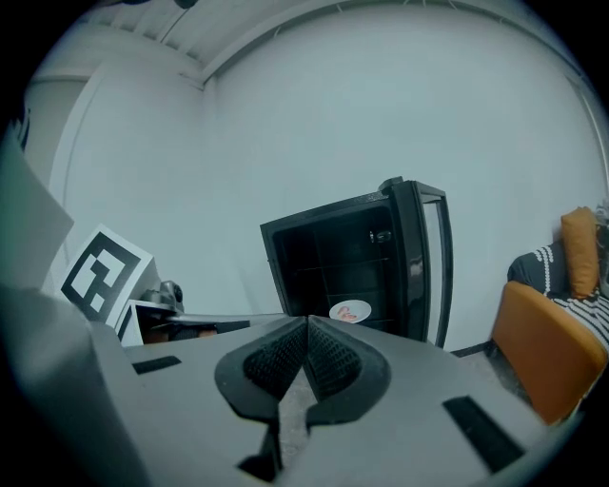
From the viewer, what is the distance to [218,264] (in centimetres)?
98.2

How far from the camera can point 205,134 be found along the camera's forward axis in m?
0.875

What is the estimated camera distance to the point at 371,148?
0.575 m

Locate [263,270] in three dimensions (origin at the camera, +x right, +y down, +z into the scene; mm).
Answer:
(-275, 173, 885)

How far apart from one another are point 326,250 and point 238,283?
696 mm

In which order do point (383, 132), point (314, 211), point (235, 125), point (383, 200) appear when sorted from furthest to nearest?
1. point (235, 125)
2. point (383, 132)
3. point (314, 211)
4. point (383, 200)

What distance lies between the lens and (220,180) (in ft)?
2.897

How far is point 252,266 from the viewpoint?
0.904 m

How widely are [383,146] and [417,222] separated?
21.24 inches

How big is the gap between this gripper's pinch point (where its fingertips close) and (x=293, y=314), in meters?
0.395

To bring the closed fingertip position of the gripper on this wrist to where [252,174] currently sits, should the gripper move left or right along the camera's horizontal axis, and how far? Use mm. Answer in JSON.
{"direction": "left", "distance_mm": 323}

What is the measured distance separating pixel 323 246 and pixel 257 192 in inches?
19.96

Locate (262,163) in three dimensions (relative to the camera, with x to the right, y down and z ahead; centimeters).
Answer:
(-26.4, -48.1, 77.5)

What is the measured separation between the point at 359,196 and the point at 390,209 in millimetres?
80

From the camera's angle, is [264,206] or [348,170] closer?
[348,170]

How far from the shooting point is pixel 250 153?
79.0 centimetres

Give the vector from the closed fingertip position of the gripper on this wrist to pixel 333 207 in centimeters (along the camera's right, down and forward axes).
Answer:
(7.6, -14.3, 24.7)

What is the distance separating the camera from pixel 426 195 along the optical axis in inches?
11.15

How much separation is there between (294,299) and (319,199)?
489 millimetres

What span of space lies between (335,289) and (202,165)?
131.2cm

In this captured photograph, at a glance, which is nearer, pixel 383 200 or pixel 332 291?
pixel 383 200

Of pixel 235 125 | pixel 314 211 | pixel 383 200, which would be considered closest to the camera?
pixel 383 200

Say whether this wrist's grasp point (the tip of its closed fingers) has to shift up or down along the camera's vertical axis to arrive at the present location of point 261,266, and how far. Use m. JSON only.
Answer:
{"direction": "down", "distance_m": 0.096}

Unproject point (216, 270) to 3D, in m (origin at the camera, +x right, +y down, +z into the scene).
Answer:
(-0.693, 0.210, 0.996)

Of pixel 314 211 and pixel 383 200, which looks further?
pixel 314 211

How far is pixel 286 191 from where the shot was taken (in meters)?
0.754

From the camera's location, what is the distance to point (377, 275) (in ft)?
2.055
